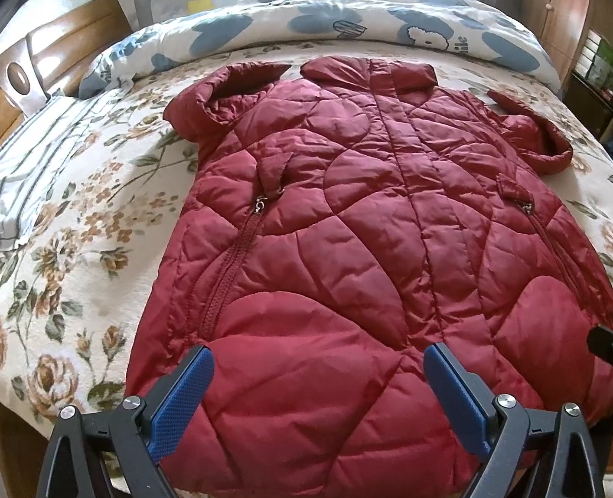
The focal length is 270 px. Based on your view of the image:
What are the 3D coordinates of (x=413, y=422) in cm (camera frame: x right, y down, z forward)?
(6.7, 10.8, 13.5)

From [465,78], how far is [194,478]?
910mm

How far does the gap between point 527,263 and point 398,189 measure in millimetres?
157

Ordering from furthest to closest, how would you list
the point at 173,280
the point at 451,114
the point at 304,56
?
1. the point at 304,56
2. the point at 451,114
3. the point at 173,280

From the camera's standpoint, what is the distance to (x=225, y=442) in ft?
0.445

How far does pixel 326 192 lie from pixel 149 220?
9.75 inches

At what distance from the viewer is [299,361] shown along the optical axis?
6.63 inches

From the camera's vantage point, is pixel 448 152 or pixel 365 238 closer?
pixel 365 238

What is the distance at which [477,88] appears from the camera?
50.8 cm

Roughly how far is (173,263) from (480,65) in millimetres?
1066

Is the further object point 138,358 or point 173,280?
point 173,280

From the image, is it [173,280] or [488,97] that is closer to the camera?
[173,280]

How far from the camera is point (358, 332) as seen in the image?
0.189 metres

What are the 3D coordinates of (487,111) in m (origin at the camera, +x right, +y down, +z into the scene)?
(0.322, -0.257, 0.366)

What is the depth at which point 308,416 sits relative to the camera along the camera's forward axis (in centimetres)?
14.2

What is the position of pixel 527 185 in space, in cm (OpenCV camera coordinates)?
(29.5, -9.3, 26.9)

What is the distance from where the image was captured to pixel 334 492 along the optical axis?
117 millimetres

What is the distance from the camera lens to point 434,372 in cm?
9.6

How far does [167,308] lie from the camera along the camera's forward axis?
0.671 feet

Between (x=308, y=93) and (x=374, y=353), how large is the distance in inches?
14.63

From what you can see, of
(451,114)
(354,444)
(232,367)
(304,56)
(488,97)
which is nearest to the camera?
(354,444)

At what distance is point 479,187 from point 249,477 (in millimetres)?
355

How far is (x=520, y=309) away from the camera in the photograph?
0.568ft
